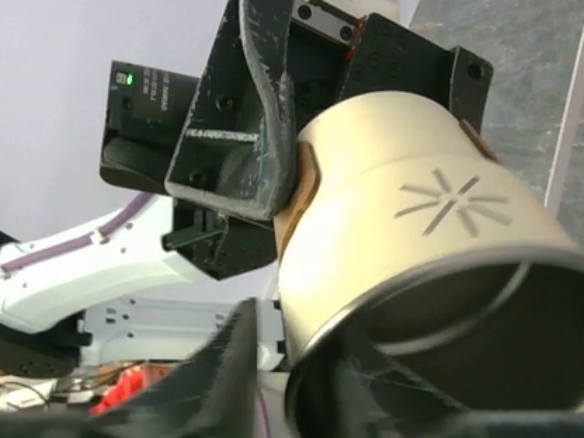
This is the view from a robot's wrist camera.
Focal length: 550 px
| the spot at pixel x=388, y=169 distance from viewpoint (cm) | 12 |
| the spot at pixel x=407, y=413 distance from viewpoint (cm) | 8 |
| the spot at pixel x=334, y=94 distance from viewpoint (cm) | 24 |
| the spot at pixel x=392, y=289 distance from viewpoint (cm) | 10 |
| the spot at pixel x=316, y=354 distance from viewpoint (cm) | 11 |
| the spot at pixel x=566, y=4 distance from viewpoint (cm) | 52 |
